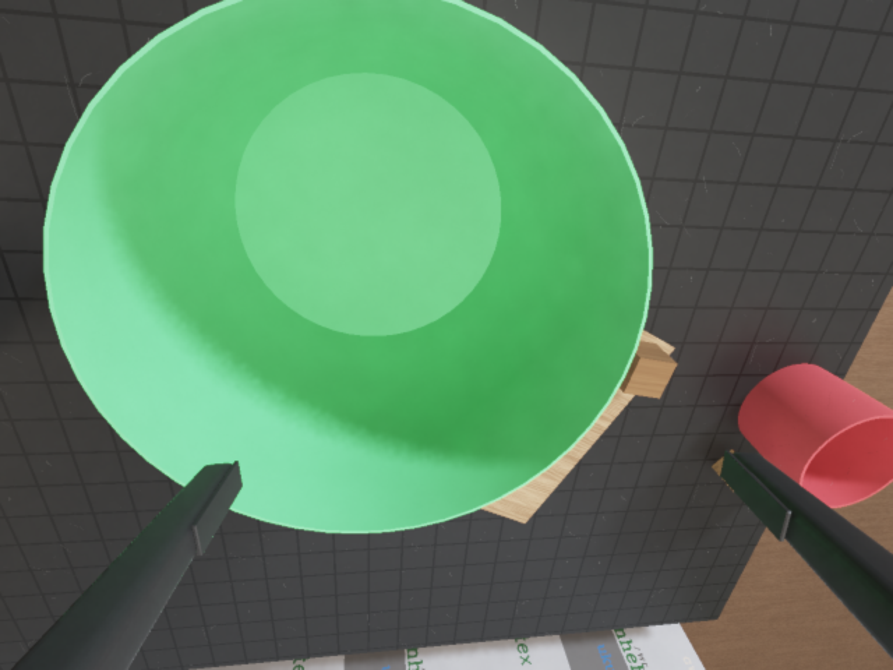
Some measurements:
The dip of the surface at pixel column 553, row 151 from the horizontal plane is 84°.
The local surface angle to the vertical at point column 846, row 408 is 1°.
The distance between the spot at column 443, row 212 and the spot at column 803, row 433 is 358 mm.
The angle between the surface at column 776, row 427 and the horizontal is 88°.
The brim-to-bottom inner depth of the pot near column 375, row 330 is 170 mm.
